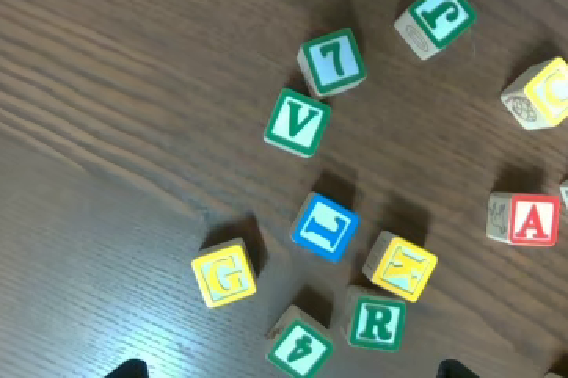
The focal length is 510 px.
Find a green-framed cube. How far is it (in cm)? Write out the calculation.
Location: (302, 115)
Edges: (287, 149), (308, 97)
Size in the image = √((308 − 287)² + (149 − 97)²) = 56 px
Actual size ≈ 3.1 cm
Distance from the camera = focal length × actual size / size in the image = 510 × 3.1 / 56 = 28.2 cm
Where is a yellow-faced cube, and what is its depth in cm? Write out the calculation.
Location: (222, 264)
Edges: (214, 246), (233, 301)
Size in the image = √((233 − 214)² + (301 − 246)²) = 58 px
Actual size ≈ 3.3 cm
Distance from the camera = focal length × actual size / size in the image = 510 × 3.3 / 58 = 29.0 cm
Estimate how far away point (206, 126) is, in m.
0.31
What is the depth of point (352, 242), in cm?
32.4
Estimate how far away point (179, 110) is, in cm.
31.1
